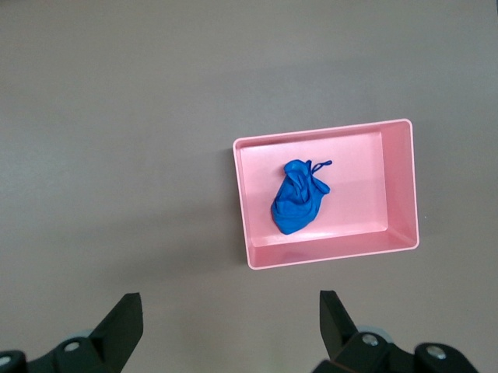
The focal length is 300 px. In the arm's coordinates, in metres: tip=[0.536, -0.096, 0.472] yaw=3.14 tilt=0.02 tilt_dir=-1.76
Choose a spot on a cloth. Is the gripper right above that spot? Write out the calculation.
Cloth: at (301, 192)
Where the gripper would land: (242, 199)
Error right in the image ≈ 0.116 m
Error up in the image ≈ 0.009 m
Image right, in the arm's axes = (cos(yaw), sin(yaw)) = (cos(3.14), sin(3.14)) = (-1.000, 0.002)
Image up, in the arm's axes = (-sin(yaw), cos(yaw)) = (-0.002, -1.000)
Move = error right × image right + error up × image up = 0.116 × (-1.000, 0.002) + 0.009 × (-0.002, -1.000) = (-0.116, -0.009) m
Goal = tip + move = (0.536, -0.096) + (-0.116, -0.009) = (0.420, -0.105) m
Length of the move = √((-0.116)² + (-0.009)²) = 0.116 m
Lined up (within 0.02 m)? 0.116 ≥ 0.02, so no
